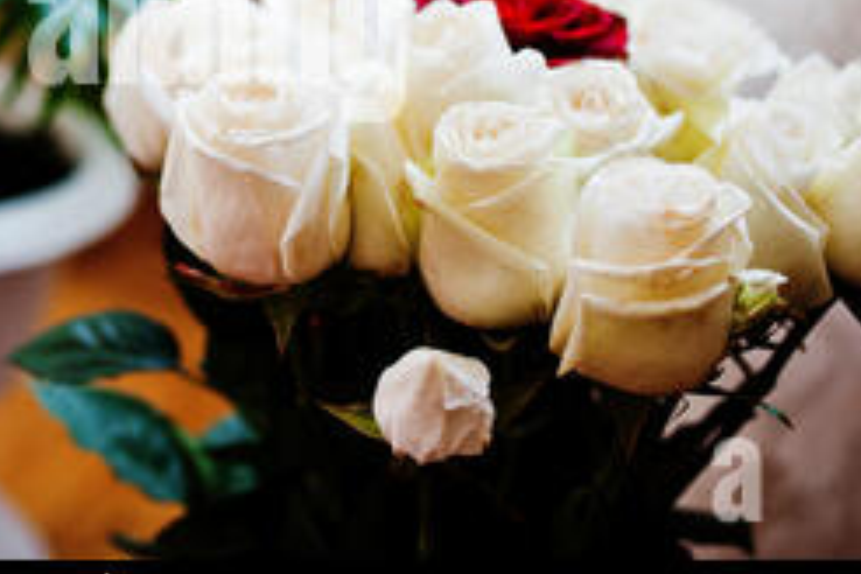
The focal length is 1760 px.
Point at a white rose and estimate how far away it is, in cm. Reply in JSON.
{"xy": [652, 274], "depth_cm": 48.4}
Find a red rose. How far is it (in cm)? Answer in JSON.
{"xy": [537, 15], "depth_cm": 56.4}
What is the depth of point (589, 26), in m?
0.56
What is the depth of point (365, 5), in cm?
59.0
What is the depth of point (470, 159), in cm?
50.0
